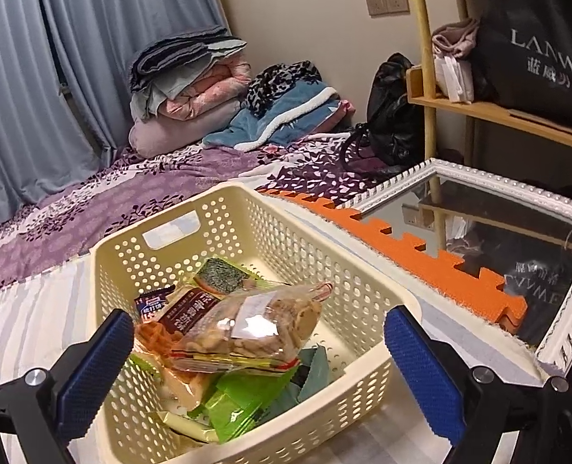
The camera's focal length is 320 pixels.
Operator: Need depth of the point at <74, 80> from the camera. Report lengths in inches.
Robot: approximately 44.9 inches
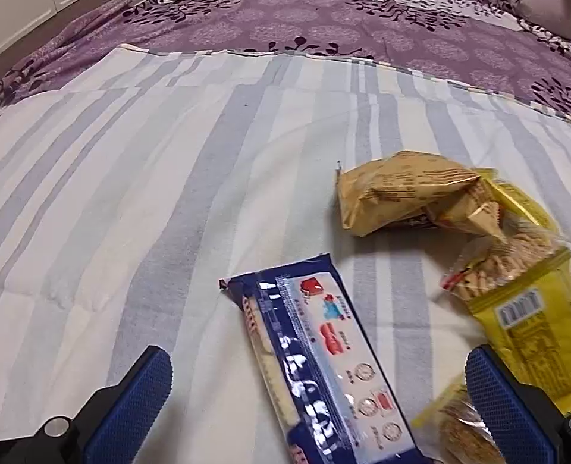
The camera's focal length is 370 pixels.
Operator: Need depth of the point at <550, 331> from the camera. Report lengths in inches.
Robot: approximately 4.9 inches
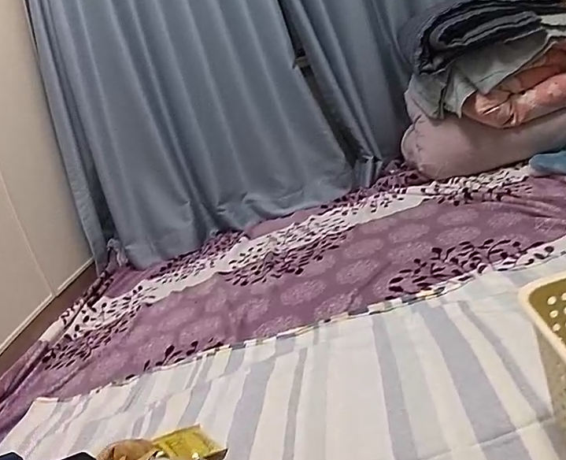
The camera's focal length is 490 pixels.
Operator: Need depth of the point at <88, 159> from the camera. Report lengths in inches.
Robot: approximately 65.1 inches
